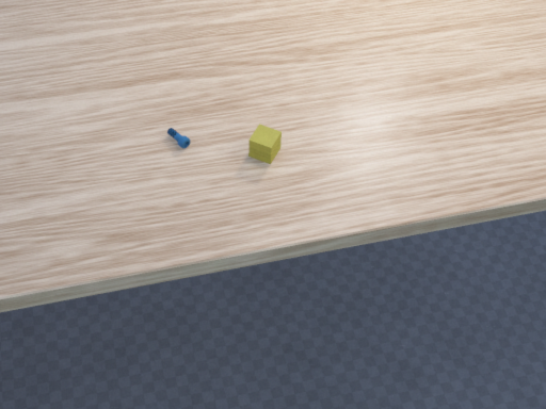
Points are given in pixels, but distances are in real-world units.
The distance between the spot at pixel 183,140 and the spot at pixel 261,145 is 104 mm.
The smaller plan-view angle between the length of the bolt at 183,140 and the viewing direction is 47°.
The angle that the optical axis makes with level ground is 52°.
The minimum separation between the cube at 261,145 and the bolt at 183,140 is 79 mm.
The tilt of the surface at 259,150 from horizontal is 89°.
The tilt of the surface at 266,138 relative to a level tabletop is 1°.
